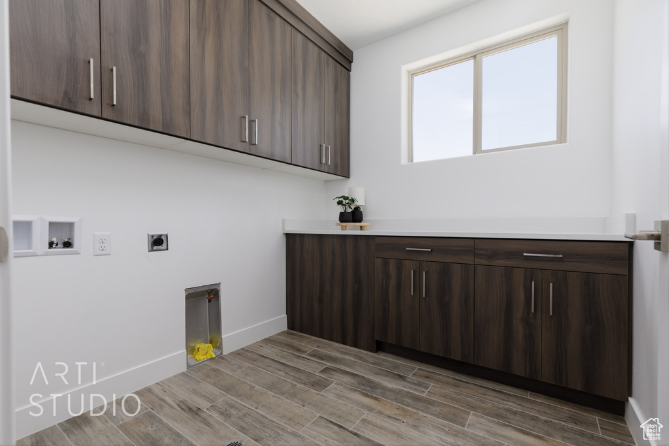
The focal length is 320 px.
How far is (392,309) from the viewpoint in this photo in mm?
2188

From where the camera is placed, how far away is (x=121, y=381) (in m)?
1.73

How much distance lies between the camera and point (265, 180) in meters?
2.63

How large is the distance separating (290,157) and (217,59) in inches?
30.8

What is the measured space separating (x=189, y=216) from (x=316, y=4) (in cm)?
180

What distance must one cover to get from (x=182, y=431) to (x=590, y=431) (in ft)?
5.99

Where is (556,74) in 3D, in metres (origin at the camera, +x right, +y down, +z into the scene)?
(1.54, -1.02, 2.19)

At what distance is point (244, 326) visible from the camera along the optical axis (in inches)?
95.4

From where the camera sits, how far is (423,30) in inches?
104

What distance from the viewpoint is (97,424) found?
4.87 feet

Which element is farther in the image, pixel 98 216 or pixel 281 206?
pixel 281 206

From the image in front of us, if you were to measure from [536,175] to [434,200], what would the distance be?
72 cm

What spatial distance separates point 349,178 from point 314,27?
129 centimetres

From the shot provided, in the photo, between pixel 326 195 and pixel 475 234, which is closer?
pixel 475 234

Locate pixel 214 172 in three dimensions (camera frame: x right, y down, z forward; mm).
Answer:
(-849, -361, 2246)

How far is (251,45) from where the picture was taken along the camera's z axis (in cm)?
205

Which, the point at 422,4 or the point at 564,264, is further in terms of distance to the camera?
the point at 422,4

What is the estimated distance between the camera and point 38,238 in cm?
146

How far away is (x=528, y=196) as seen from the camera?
7.20ft

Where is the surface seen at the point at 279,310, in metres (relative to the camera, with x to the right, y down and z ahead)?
(-0.48, 0.76, 2.74)

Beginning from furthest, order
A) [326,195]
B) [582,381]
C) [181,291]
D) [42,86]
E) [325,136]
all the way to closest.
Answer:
1. [326,195]
2. [325,136]
3. [181,291]
4. [582,381]
5. [42,86]

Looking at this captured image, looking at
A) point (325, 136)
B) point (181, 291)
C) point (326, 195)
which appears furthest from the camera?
point (326, 195)

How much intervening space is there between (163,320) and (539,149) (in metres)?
2.69
